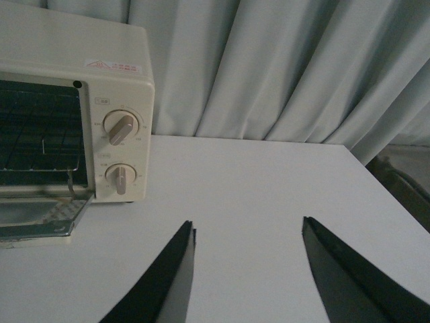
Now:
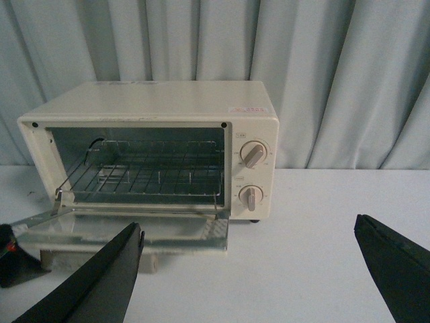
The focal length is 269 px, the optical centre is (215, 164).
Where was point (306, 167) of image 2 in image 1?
[194, 135]
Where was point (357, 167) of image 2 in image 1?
[244, 137]
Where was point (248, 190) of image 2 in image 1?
[117, 169]
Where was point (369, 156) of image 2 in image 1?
[256, 127]
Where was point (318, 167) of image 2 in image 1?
[206, 136]
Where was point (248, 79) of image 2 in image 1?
[126, 22]
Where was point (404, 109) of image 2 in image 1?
[291, 83]
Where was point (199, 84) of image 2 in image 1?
[52, 15]
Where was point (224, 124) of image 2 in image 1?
[78, 84]
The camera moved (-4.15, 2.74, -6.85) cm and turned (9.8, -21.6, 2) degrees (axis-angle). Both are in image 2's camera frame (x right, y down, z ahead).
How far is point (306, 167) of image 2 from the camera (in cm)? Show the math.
In image 1: (194, 135)
Lens distortion: small
Without the rotation = (194, 135) rotated by (-9.8, 21.6, -2) degrees = (298, 180)
Parallax in y = 180 - 167 = 13 px
Pixels from centre = 180 - 164 = 16 px
Depth = (focal length × move down - pixels from centre × move ahead) / parallax = (269 × 2.74 - 16 × (-6.85)) / 13 = (737.06 - (-109.6)) / 13 = 846.66 / 13 = 65.1 cm
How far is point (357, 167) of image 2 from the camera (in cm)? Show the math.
In image 1: (244, 137)
Lens distortion: small
Without the rotation = (244, 137) rotated by (-9.8, 21.6, -2) degrees = (356, 180)
Parallax in y = 180 - 167 = 13 px
Pixels from centre = 180 - 164 = 16 px
Depth = (focal length × move down - pixels from centre × move ahead) / parallax = (269 × 2.74 - 16 × (-6.85)) / 13 = (737.06 - (-109.6)) / 13 = 846.66 / 13 = 65.1 cm
